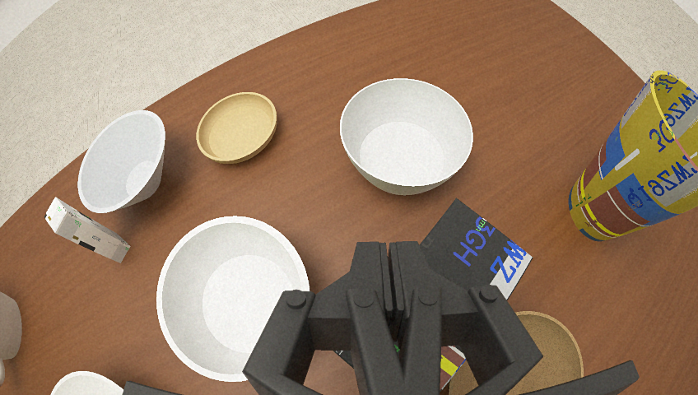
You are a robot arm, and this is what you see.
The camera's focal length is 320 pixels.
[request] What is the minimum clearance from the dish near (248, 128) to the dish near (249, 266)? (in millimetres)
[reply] 64
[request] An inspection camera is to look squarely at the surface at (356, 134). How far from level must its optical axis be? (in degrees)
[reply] 21
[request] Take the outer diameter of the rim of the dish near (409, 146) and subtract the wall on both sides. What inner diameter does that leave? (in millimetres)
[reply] 94
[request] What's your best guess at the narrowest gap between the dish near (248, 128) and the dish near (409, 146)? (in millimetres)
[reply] 63
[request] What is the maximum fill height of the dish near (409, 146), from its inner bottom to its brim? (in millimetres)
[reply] 40
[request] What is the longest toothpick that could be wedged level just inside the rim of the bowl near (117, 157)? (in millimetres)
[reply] 92
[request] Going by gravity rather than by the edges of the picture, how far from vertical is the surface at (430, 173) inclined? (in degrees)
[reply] 90
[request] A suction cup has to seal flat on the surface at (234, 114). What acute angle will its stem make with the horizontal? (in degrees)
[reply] 90
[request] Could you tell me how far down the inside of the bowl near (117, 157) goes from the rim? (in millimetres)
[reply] 39
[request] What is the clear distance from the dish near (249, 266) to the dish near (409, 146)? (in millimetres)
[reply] 65
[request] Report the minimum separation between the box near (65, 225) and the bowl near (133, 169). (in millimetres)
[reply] 6
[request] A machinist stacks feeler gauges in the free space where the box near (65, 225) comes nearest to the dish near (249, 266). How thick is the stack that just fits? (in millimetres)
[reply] 74
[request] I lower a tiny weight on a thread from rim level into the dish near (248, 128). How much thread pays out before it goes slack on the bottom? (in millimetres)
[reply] 12
